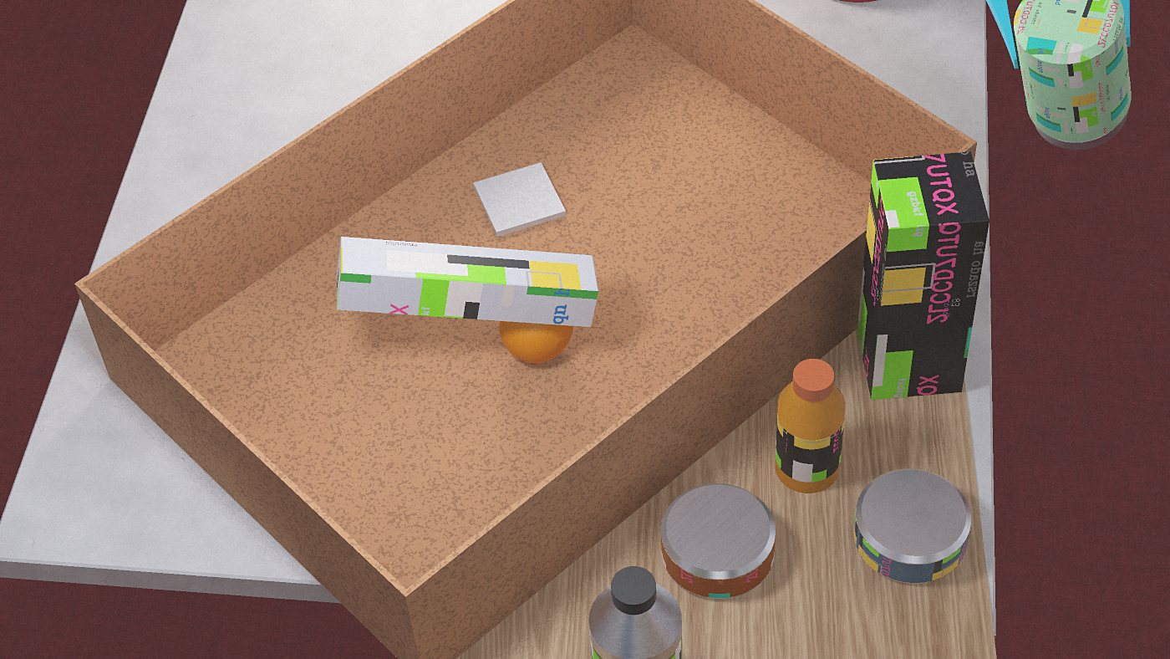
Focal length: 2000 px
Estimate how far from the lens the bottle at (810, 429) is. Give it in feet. 4.8 feet
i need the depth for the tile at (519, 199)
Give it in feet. 5.7 feet
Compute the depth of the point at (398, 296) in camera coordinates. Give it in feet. 5.0 feet
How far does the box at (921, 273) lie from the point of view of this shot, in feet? 4.8 feet
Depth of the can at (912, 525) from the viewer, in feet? 4.8 feet
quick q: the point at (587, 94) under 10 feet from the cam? yes
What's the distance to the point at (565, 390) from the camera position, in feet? 5.3 feet
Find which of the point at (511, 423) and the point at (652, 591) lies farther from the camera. the point at (511, 423)
